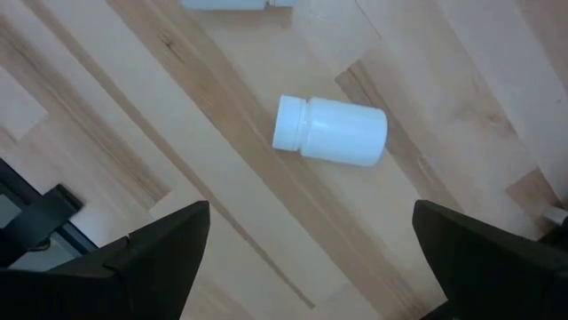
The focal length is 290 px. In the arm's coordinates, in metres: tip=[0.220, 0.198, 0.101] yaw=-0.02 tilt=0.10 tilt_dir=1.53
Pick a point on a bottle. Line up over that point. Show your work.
Bottle: pixel (326, 128)
Spot straight below the gripper: (301, 157)
Error right in the image ≈ 0.015 m
Error up in the image ≈ 0.020 m
Image right, in the arm's axes = (cos(yaw), sin(yaw)) = (cos(-0.02), sin(-0.02)) = (1.000, -0.020)
Image up, in the arm's axes = (-sin(yaw), cos(yaw)) = (0.020, 1.000)
Move = error right × image right + error up × image up = 0.015 × (1.000, -0.020) + 0.020 × (0.020, 1.000) = (0.015, 0.020) m
Goal = tip + move = (0.220, 0.198) + (0.015, 0.020) = (0.235, 0.218) m
Length of the move = √(0.015² + 0.020²) = 0.025 m
Lined up before moving (within 0.02 m)? 0.025 ≥ 0.02, so no
